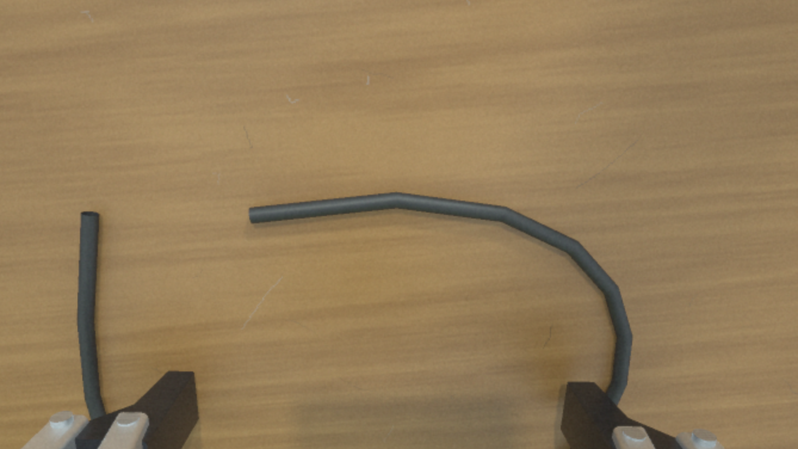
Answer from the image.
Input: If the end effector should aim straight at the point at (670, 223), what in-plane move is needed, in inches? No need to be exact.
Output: 3 right, 2 up
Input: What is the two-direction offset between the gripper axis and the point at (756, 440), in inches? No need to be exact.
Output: 4 right, 1 down
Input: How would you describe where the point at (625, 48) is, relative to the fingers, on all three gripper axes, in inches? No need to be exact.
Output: 2 right, 4 up, 0 forward
